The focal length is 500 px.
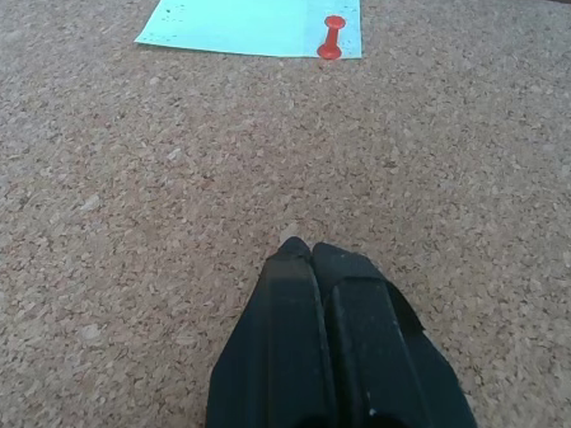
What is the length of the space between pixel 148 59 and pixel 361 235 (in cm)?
9.7

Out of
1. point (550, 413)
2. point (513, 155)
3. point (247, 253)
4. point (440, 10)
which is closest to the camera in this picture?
point (550, 413)

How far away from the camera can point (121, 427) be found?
0.284ft

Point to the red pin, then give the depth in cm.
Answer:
[331, 38], 17.2 cm

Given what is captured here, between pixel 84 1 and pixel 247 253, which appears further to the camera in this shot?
pixel 84 1

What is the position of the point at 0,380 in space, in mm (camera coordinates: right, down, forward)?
(-53, 31, 92)

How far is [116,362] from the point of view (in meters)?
0.094

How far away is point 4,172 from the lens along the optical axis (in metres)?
0.128

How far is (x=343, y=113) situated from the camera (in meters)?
0.144

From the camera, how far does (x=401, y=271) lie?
0.357 ft

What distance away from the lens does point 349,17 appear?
0.182 m

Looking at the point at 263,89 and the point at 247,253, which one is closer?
the point at 247,253

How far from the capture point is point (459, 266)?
4.32 inches

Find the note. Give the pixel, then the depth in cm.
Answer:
[249,18], 18.2 cm

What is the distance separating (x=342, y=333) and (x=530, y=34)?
15.2 centimetres

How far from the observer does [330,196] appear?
0.123 meters

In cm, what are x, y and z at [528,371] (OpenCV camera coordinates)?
(4.5, 2.9, 9.4)

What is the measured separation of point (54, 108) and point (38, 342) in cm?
7.8
